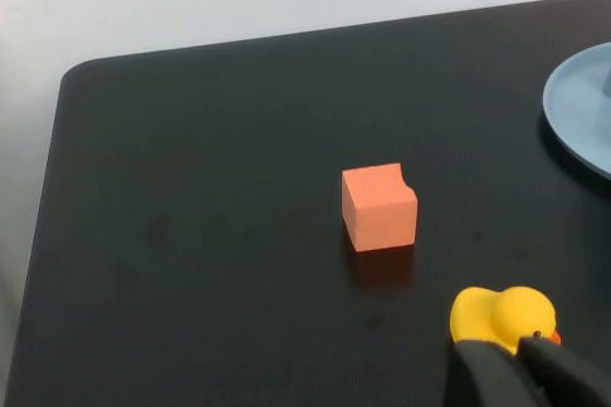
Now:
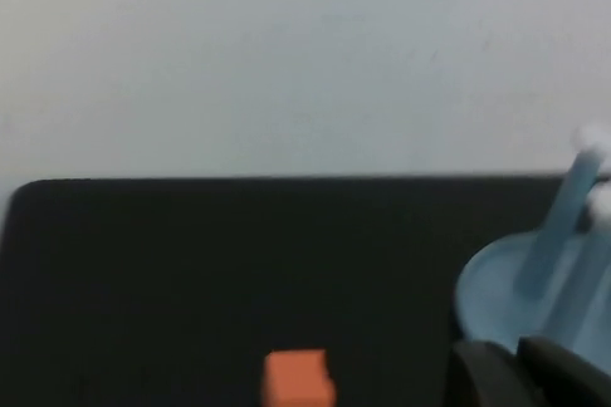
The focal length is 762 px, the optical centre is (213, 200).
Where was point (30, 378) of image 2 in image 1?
[97, 225]
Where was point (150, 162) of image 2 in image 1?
[197, 22]
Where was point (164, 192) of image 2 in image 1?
[214, 51]
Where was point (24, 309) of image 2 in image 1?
[84, 167]
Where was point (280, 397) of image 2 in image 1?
[359, 208]
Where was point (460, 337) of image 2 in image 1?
[545, 147]
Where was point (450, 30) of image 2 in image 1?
out of view
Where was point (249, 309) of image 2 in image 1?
[314, 145]
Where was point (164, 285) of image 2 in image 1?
[223, 133]
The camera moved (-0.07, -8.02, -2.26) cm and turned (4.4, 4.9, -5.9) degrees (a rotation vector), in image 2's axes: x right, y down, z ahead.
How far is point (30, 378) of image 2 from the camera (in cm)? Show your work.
Match in image 1: (97, 225)
Lens distortion: small
Without the rotation = (97, 225) rotated by (-4.4, -4.9, 5.9) degrees = (24, 269)
Disparity in y = 269 - 378 = -109 px
Pixels from centre = 269 - 200 = 69 px
Depth = (focal length * move down - pixels from centre * move ahead) / disparity = (762 * (-8.02) - 69 * (-2.26)) / (-109) = (-6111.24 - (-155.94)) / (-109) = -5955.3 / (-109) = 54.6 cm
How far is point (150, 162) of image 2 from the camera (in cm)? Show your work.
Match in image 1: (197, 22)
Lens distortion: small
Without the rotation = (197, 22) rotated by (-4.4, -4.9, 5.9) degrees = (148, 78)
Disparity in y = 78 - 162 = -84 px
Pixels from centre = 78 - 200 = -122 px
Depth = (focal length * move down - pixels from centre * move ahead) / disparity = (762 * (-8.02) - (-122) * (-2.26)) / (-84) = (-6111.24 - 275.72) / (-84) = -6386.96 / (-84) = 76.0 cm
